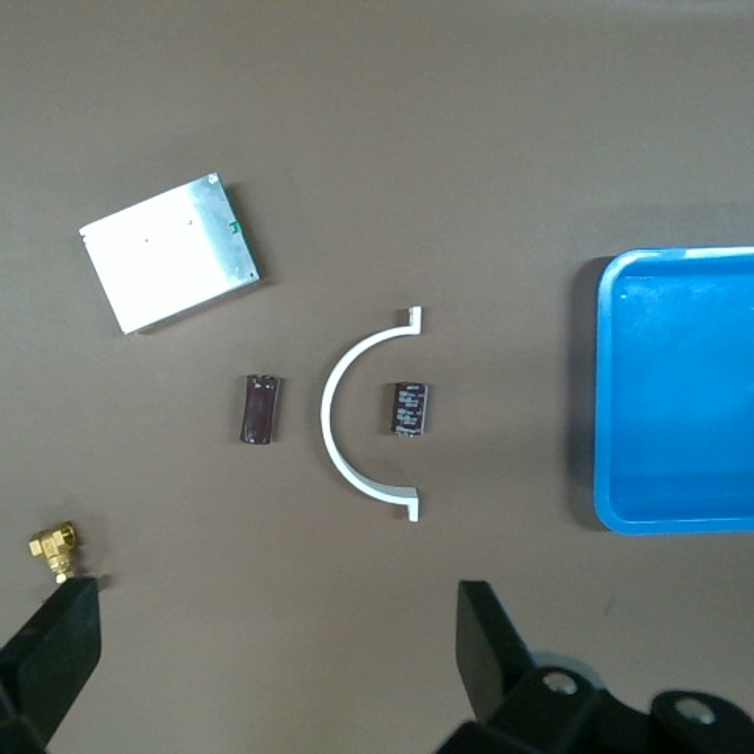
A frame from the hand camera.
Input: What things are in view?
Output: Silver metal box, two dark capacitors, white curved part, brass fitting, blue tray, black gripper
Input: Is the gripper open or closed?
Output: The gripper is open.
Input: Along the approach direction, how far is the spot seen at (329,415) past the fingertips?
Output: 0.418 m
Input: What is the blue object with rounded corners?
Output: It is a blue plastic tray.
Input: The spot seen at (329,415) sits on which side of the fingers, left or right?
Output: right
